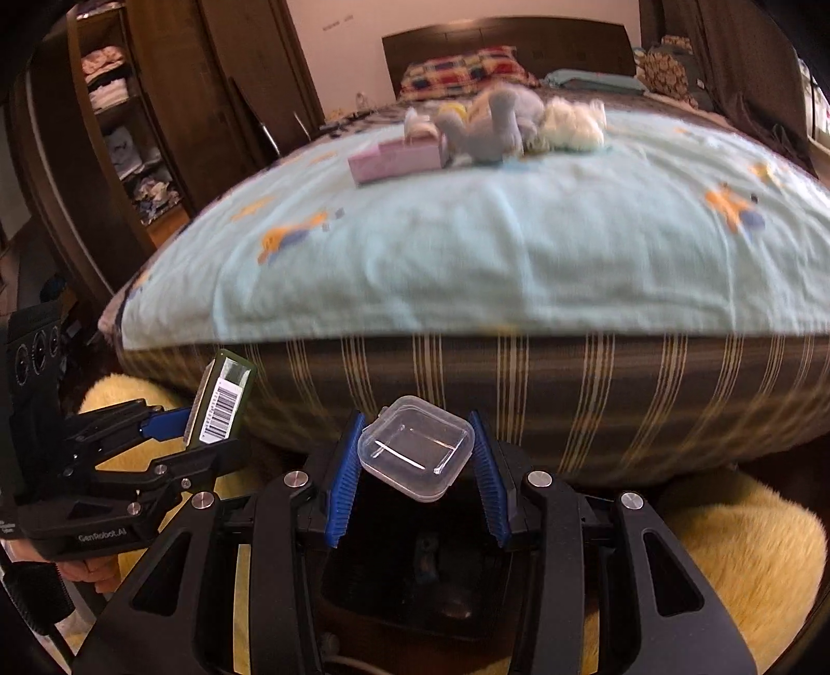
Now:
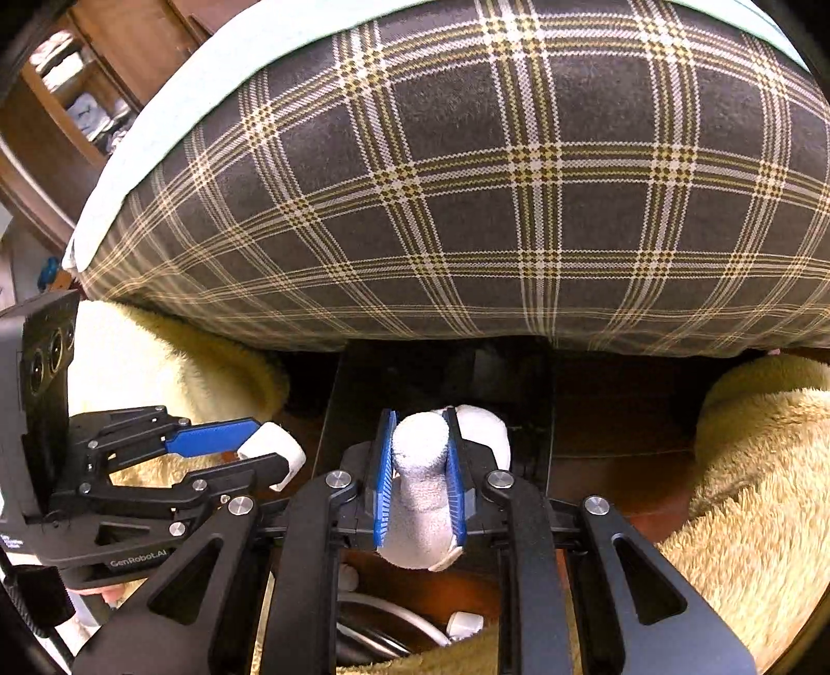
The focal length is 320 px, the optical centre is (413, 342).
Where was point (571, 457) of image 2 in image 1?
hidden
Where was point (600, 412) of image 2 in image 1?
hidden
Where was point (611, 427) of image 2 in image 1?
hidden
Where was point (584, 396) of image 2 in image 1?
hidden
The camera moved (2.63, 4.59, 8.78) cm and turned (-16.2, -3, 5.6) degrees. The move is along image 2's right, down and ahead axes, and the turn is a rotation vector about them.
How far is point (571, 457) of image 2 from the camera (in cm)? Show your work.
Same point in image 1: hidden, so can't triangulate
Estimated depth ≈ 33.0 cm
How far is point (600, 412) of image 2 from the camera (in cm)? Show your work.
Same point in image 1: hidden, so can't triangulate
Estimated depth ≈ 33.7 cm
